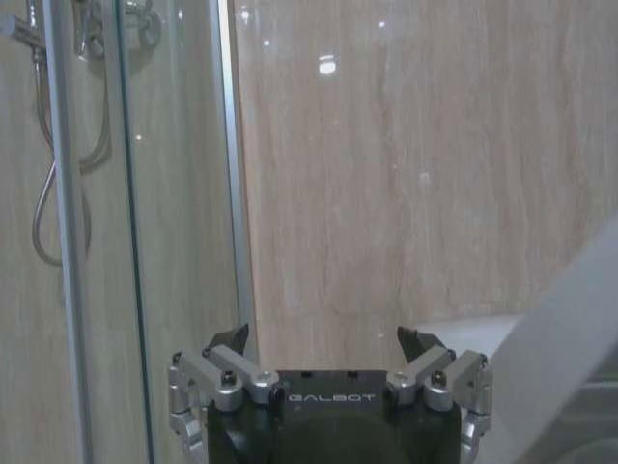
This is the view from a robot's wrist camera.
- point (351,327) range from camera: 68.0 centimeters.
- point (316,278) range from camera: 69.2 centimeters.
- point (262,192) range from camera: 71.2 centimeters.
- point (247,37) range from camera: 73.4 centimeters.
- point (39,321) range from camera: 75.9 centimeters.
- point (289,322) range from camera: 69.2 centimeters.
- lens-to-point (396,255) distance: 68.1 centimeters.
